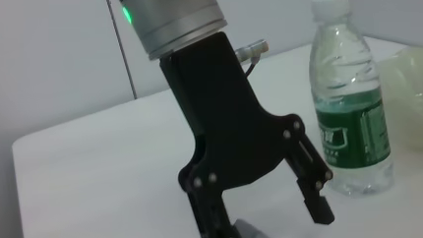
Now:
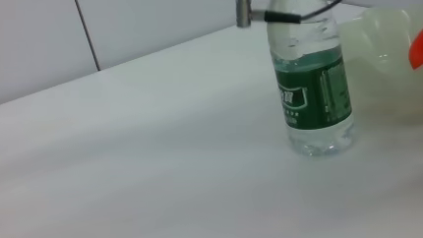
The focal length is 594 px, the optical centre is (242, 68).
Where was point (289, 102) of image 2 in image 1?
[329, 142]
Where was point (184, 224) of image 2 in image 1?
out of view
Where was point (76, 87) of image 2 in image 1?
[114, 114]
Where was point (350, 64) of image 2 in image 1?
[389, 104]
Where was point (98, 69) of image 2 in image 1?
[135, 97]
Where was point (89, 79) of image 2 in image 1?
[125, 107]
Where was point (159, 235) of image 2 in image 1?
out of view
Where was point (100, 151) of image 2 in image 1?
[141, 181]
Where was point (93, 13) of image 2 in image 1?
[133, 43]
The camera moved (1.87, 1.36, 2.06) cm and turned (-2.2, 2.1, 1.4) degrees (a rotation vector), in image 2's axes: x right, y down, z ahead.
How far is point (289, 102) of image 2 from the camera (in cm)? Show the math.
Same point in image 1: (329, 142)
Lens distortion: small
Without the rotation = (329, 142) rotated by (2.2, -2.1, -1.4) degrees = (308, 117)
Shift in x = 308 - 289 = 19 px
Pixels from centre = 308 - 242 = 66 px
Depth = (focal length × move right - pixels from centre × move ahead) / shift = (594 × 1.87 - 66 × 2.06) / 19 = (1110.78 - 135.96) / 19 = 974.82 / 19 = 51.3 cm
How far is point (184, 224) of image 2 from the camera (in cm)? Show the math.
Same point in image 1: out of view, so can't triangulate
Estimated depth ≈ 47.1 cm
